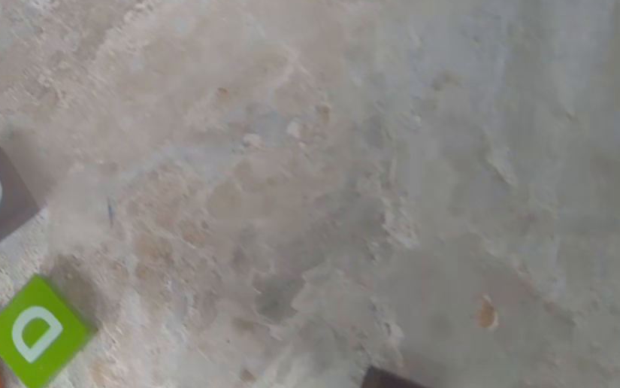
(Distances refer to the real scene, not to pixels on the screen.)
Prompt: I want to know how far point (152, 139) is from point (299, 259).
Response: 7.3 centimeters.

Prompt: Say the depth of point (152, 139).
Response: 20.0 centimeters.

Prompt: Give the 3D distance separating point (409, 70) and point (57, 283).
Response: 15.7 centimeters.

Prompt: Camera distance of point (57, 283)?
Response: 18.0 centimeters.

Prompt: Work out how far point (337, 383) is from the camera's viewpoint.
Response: 19.7 centimeters.

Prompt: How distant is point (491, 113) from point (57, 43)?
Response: 17.1 centimeters.

